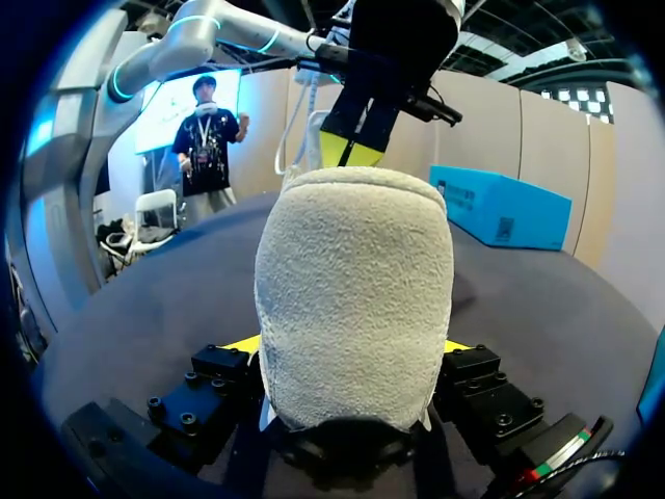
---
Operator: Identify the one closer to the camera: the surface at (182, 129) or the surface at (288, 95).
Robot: The surface at (182, 129), I think.
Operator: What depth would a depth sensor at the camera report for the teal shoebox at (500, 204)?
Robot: Depth: 328 millimeters.
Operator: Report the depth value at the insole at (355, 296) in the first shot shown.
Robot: About 59 millimeters.
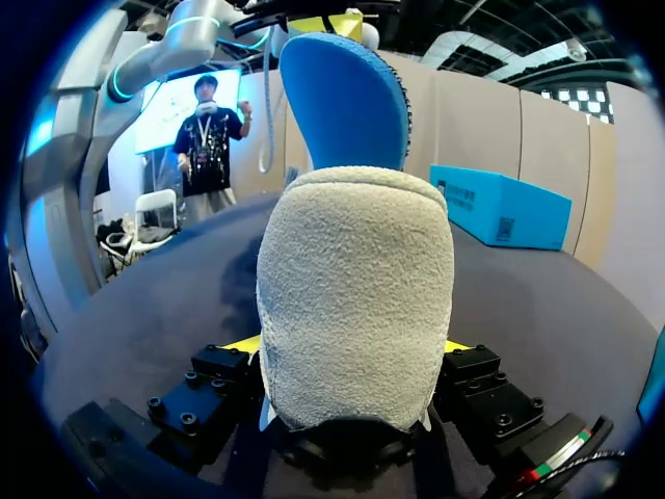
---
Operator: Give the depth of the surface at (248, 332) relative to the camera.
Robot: Depth: 157 millimeters.
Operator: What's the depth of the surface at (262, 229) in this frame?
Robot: Roughly 401 millimeters from the viewpoint.
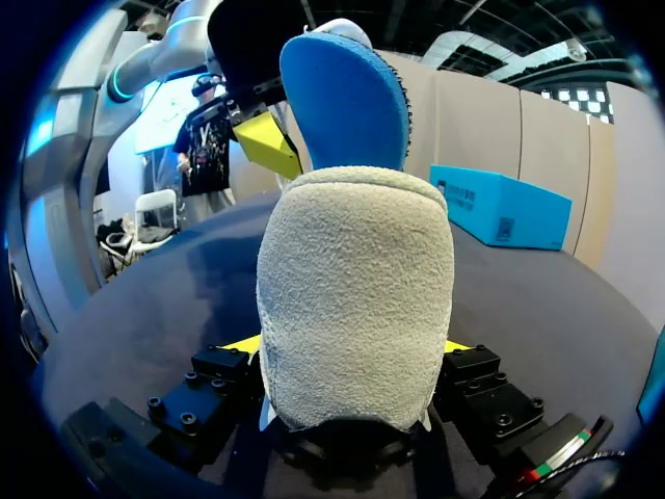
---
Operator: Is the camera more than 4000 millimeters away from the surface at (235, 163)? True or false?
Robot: false
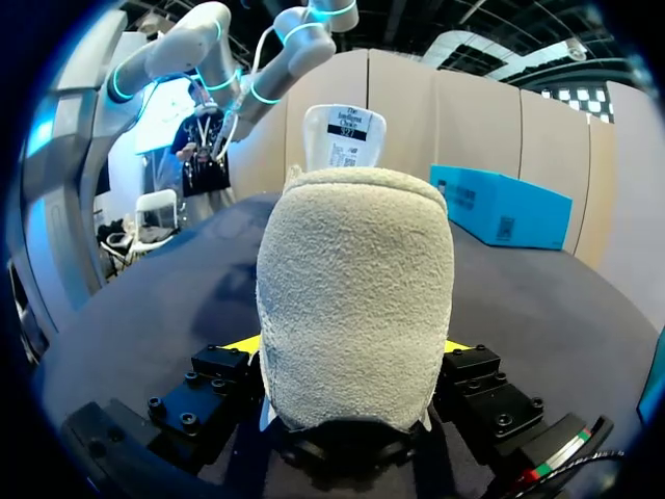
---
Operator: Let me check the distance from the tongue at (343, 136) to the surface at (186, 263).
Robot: 273 millimeters or so.
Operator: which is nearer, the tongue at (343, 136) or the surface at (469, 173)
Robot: That's the tongue at (343, 136).
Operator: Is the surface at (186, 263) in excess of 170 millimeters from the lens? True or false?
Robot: true
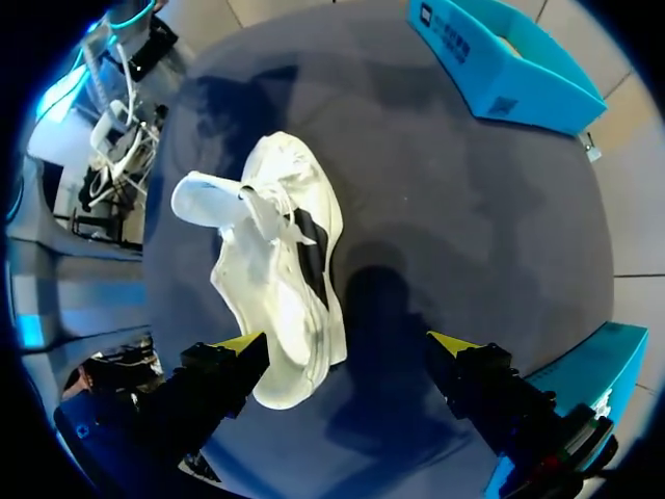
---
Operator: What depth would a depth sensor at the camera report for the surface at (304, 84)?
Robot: Approximately 283 millimeters.
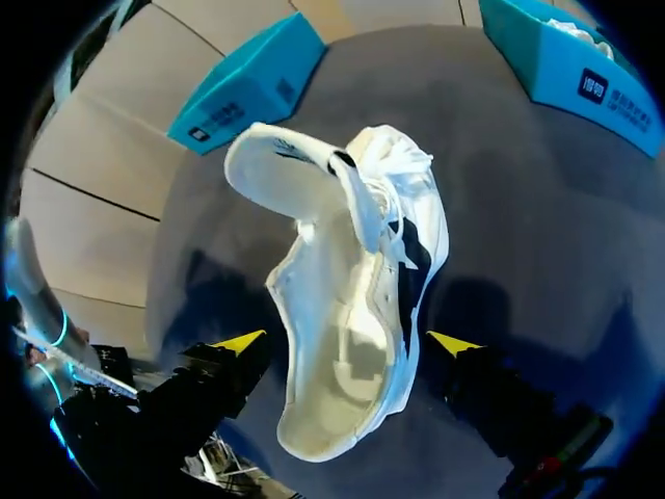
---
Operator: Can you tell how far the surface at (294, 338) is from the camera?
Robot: About 122 millimeters.
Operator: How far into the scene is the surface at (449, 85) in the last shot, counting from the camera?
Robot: About 223 millimeters from the camera.
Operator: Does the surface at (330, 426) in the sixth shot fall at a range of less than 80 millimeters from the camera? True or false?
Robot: false
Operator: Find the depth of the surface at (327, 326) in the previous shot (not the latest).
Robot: Depth: 192 millimeters.
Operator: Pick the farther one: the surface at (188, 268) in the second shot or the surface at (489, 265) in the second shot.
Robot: The surface at (489, 265) in the second shot, by depth.
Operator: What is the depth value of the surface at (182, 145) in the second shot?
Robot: Around 1034 millimeters.
